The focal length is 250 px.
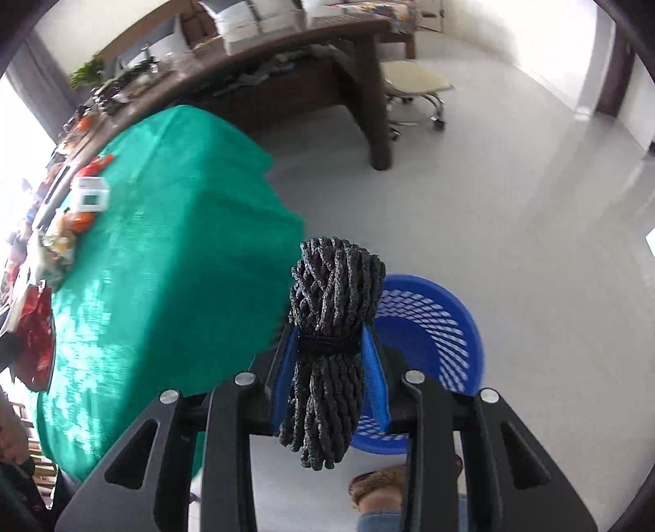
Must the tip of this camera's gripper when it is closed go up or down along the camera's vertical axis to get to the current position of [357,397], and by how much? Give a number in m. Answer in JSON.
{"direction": "down", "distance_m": 0.024}

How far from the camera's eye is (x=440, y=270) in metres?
0.607

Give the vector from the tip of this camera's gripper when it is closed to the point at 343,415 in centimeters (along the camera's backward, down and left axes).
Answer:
(2.5, 3.0, -0.7)

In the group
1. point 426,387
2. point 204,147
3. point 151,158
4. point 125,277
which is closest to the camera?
point 426,387

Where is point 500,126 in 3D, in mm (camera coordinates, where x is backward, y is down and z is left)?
(-786, -651, -779)

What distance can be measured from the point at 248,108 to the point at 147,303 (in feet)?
2.709

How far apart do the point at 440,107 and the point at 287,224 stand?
845 mm

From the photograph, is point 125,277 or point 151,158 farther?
point 151,158

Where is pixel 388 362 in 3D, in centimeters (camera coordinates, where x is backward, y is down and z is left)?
(-8.5, 3.3, -2.2)

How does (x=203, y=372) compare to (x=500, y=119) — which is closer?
(x=203, y=372)

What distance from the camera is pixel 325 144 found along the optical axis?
0.857 metres

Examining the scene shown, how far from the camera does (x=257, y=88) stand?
26.18 inches

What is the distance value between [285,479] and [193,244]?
2.018 feet

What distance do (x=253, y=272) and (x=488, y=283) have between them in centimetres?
60.7

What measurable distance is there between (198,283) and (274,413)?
145 mm

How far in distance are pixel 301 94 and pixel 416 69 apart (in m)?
0.449

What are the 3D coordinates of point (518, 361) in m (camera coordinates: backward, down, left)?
(-0.475, 0.230, -0.489)

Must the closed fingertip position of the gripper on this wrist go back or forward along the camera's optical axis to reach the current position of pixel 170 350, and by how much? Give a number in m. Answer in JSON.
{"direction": "forward", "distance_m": 0.034}

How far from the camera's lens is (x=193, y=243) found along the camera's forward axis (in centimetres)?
18.2

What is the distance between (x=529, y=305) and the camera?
52.0 cm

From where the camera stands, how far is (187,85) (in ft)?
1.195

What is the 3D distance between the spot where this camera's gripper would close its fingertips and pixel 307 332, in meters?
0.020

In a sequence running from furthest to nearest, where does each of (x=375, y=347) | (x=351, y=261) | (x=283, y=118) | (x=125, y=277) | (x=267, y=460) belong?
(x=283, y=118) > (x=267, y=460) > (x=125, y=277) > (x=351, y=261) > (x=375, y=347)

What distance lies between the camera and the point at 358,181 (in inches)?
29.80

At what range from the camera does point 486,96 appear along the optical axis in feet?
2.922

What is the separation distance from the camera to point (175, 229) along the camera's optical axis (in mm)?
184

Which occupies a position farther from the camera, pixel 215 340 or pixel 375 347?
pixel 215 340
